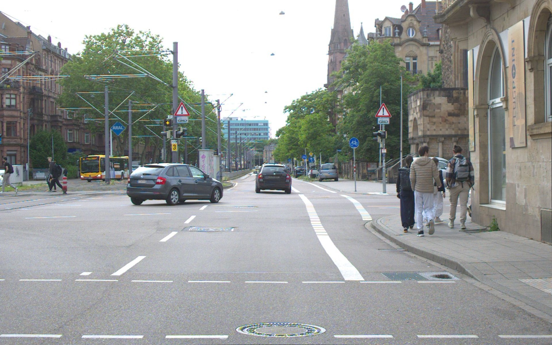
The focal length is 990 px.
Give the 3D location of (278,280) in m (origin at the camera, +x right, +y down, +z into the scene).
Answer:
(0.06, 1.41, 12.59)

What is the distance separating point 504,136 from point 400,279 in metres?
9.00

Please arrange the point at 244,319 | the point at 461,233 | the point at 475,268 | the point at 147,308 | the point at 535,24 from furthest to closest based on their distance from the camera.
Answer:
the point at 461,233, the point at 535,24, the point at 475,268, the point at 147,308, the point at 244,319

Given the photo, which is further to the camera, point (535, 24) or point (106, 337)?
point (535, 24)

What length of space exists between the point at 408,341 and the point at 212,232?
13.8 meters

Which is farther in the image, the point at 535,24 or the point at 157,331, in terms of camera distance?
the point at 535,24

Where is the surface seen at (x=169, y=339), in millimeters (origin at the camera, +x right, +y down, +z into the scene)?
(-868, 1403, 8180)

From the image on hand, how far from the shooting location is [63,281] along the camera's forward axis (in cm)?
1212

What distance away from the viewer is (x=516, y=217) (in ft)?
61.0

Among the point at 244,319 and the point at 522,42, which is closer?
the point at 244,319

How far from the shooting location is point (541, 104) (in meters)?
16.7

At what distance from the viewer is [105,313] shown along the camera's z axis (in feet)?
31.3

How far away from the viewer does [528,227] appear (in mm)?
17656

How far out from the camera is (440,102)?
236 feet

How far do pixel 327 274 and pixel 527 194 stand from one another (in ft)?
19.1

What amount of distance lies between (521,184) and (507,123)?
3.13m

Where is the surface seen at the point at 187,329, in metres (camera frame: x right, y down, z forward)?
(-0.77, 1.41, 8.71)

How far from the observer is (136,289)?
11.5 metres

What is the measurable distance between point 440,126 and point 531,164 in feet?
180

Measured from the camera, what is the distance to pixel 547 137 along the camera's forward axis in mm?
16332

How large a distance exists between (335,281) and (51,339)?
5046 mm

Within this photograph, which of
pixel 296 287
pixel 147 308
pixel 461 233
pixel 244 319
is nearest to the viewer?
pixel 244 319

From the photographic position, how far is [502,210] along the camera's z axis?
64.5ft
